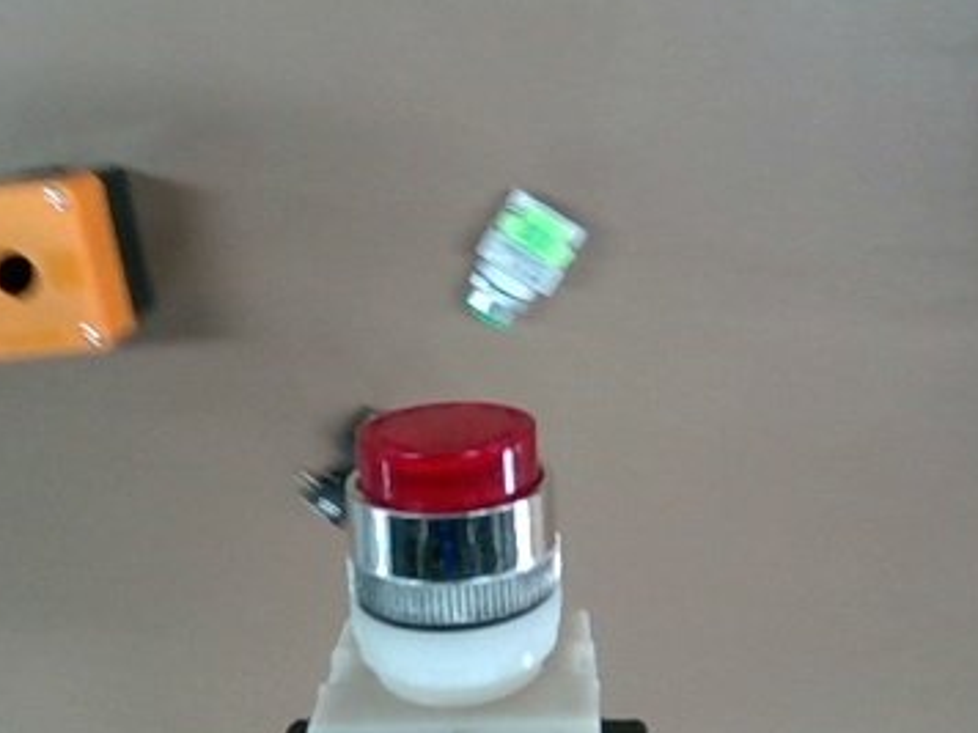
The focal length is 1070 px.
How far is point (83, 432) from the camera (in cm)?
57.7
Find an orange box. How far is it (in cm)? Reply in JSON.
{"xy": [37, 256], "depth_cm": 47.9}
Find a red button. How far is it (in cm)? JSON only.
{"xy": [438, 459], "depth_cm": 12.6}
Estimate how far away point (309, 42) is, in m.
0.507
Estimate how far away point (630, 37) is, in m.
0.504
